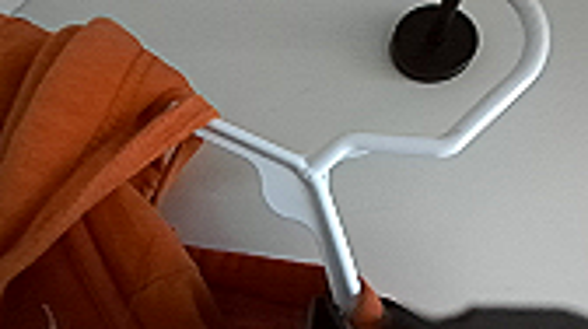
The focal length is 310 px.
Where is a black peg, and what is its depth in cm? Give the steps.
Location: (432, 43)
Edge pixels: (394, 62), (469, 25)
Size in the image = sqrt((469 - 394)**2 + (62 - 25)**2) = 84 px
Real size ~ 4.7 cm
Distance from the camera = focal length * real size / size in the image = 310 * 4.7 / 84 = 17.3 cm
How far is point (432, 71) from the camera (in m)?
0.18
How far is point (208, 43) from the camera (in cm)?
20.3
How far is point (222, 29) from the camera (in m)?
0.20
